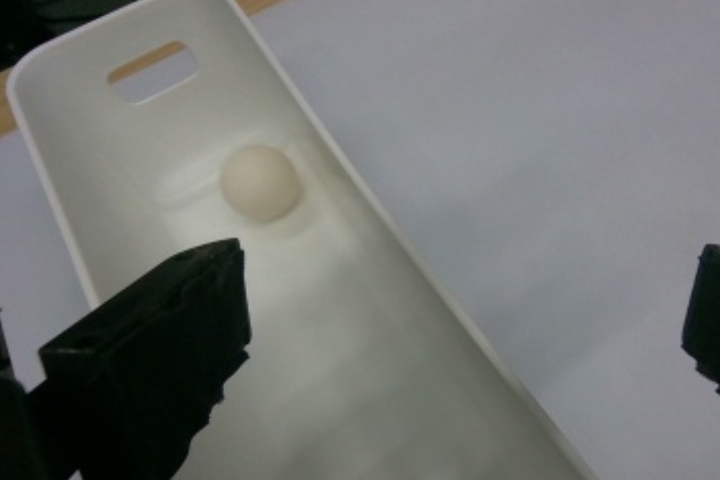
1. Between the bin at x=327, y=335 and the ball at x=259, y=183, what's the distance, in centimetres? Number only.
8.8
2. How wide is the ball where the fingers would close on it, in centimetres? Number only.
4.2
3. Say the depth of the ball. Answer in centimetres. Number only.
23.6
